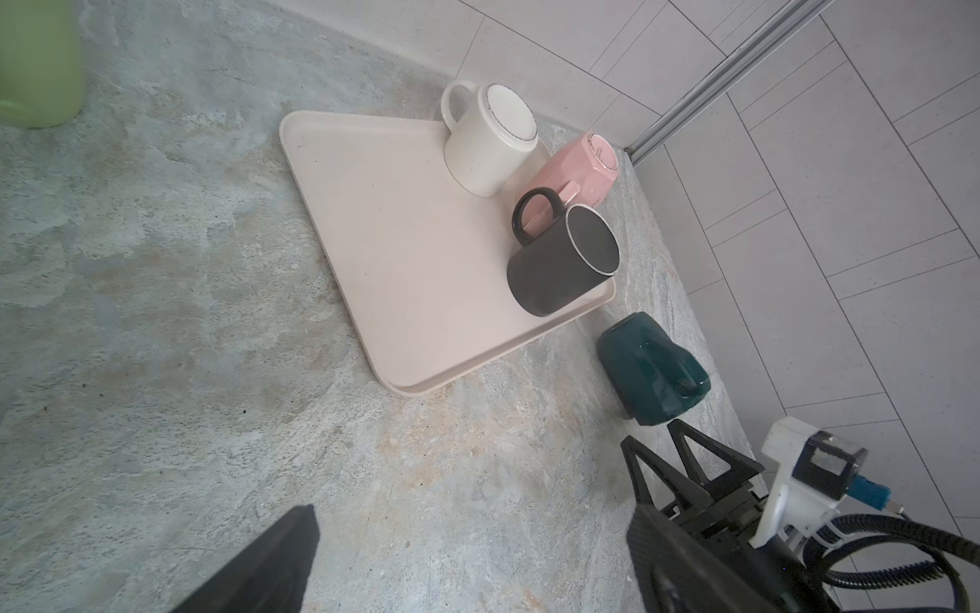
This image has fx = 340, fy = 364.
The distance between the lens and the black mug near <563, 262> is 0.337 m.
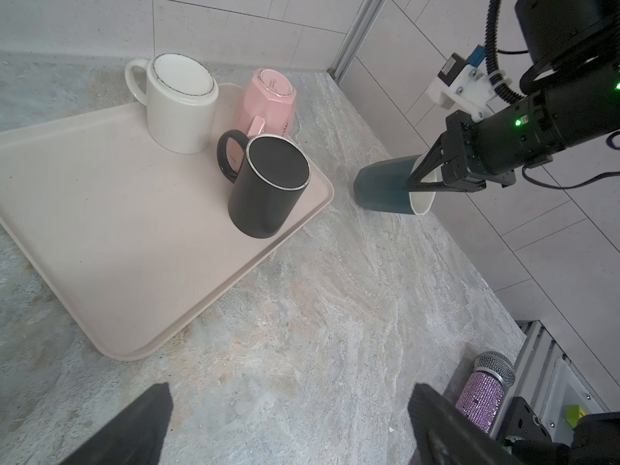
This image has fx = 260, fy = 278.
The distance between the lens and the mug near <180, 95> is 0.299 m.
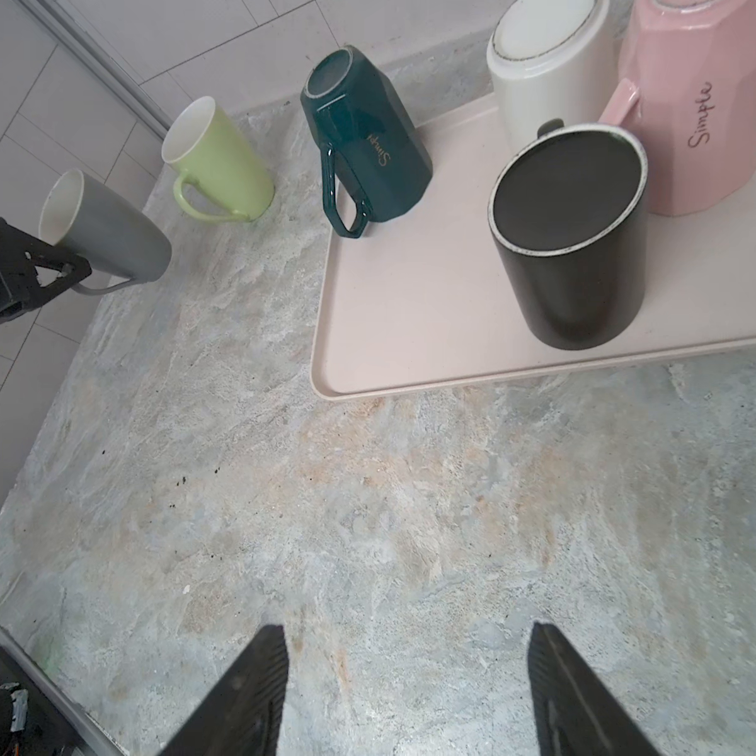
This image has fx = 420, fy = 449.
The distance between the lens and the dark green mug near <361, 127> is 0.351 m.
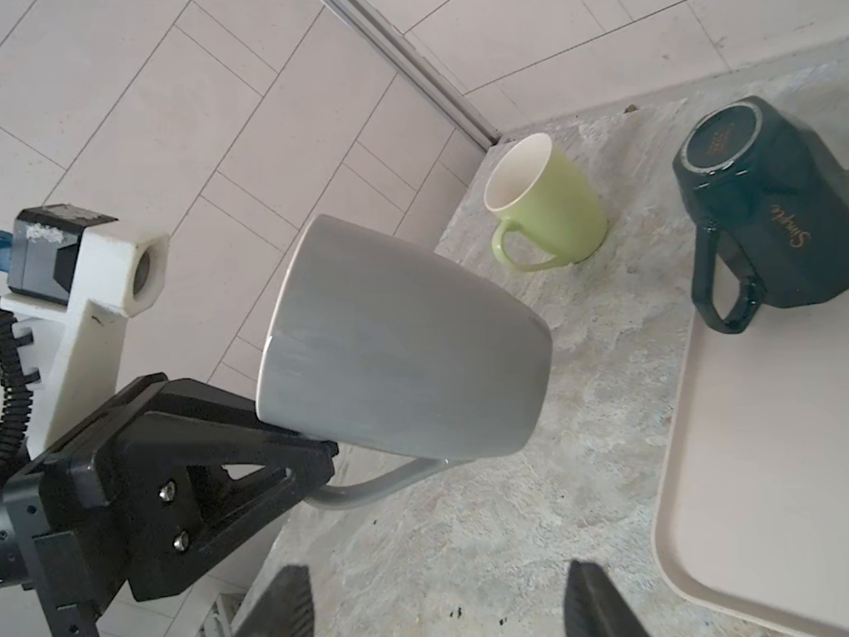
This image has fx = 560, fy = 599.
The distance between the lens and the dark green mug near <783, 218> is 0.324 m.
